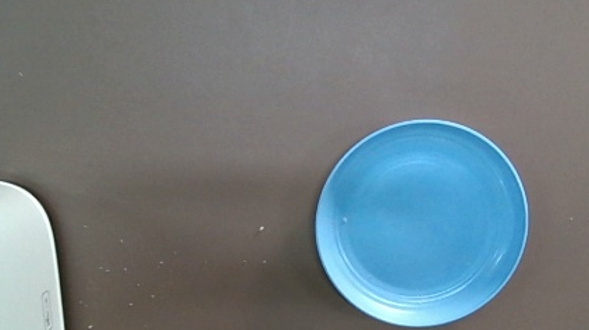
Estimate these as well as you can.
Edge to edge, how wide is the blue plate? A rough figure will do. -> 197 mm
What depth does the camera see the blue plate at? A rough figure will do. -> 519 mm
